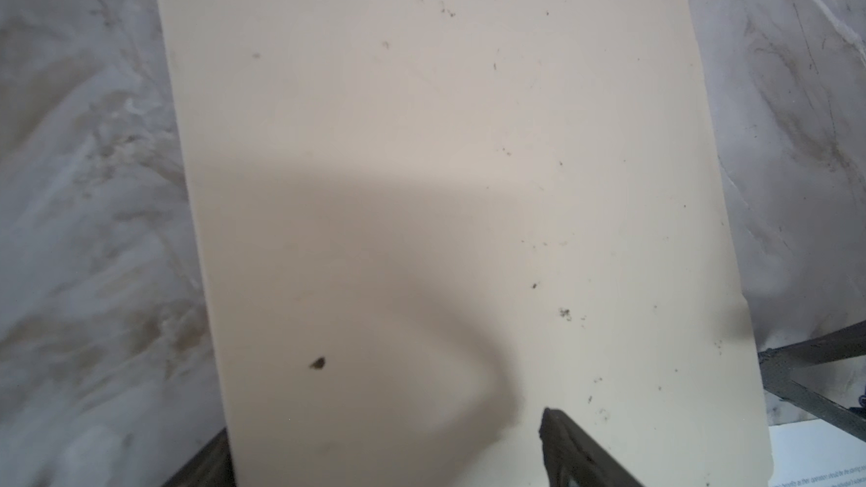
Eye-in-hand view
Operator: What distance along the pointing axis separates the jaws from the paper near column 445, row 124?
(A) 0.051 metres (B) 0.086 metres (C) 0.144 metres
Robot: A
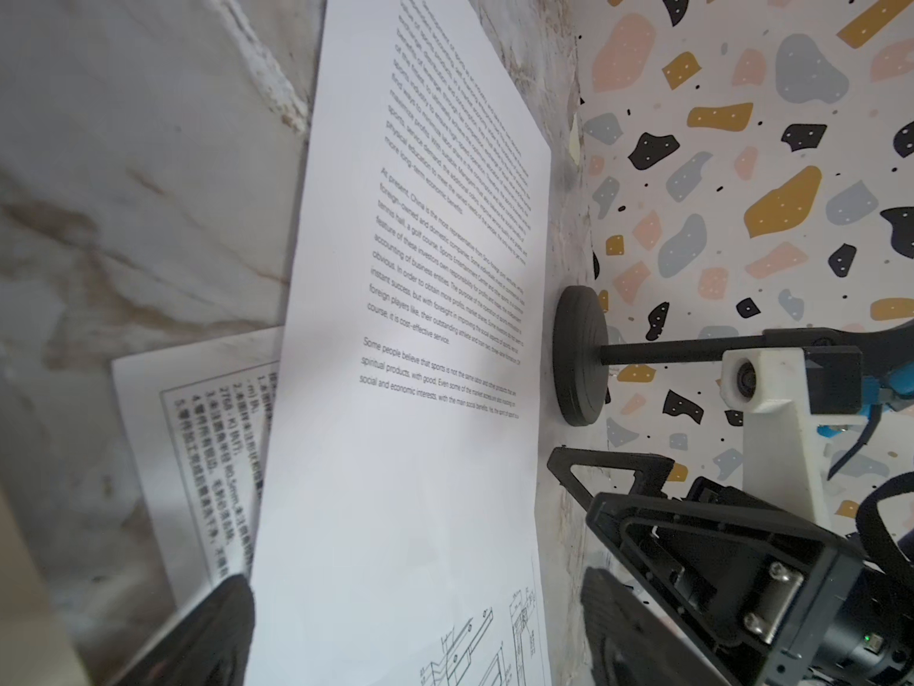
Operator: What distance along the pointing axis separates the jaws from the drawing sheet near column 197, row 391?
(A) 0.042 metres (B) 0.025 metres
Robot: B
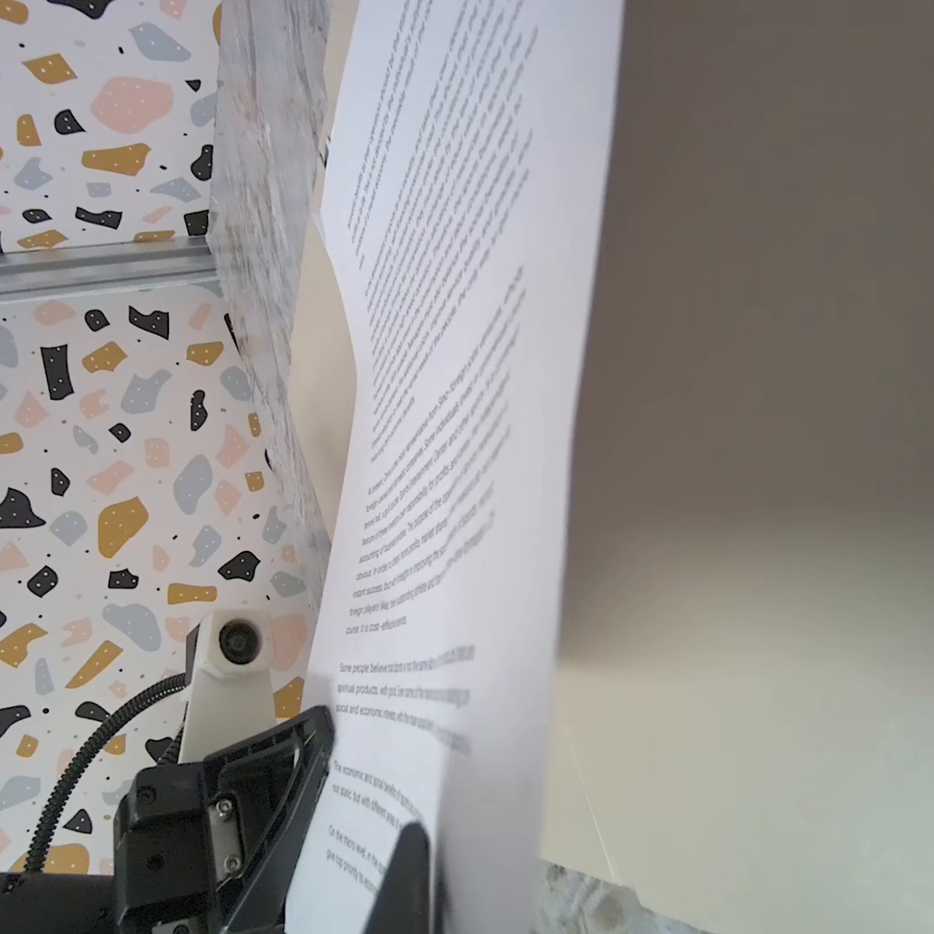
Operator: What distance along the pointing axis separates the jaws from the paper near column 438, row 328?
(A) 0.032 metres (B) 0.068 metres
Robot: B
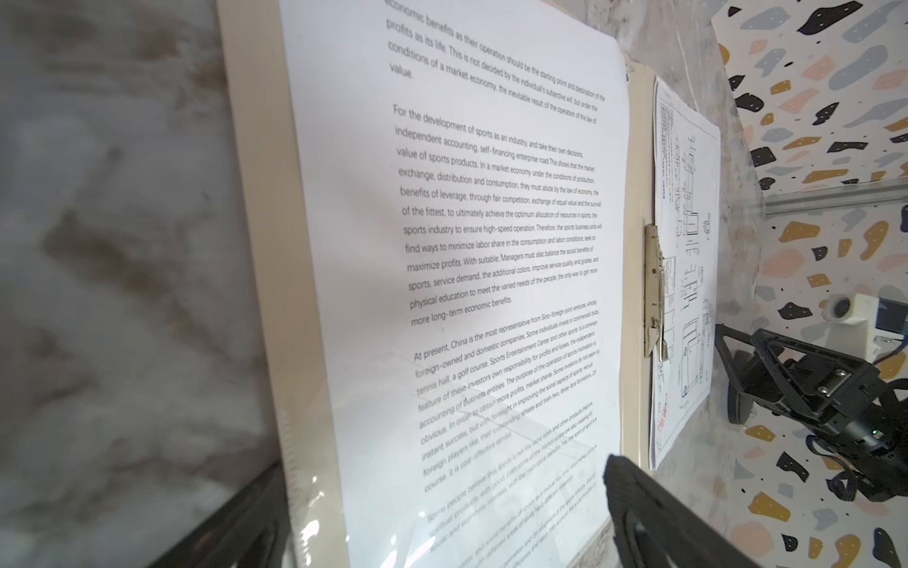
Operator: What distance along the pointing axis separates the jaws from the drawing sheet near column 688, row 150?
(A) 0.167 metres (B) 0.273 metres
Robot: B
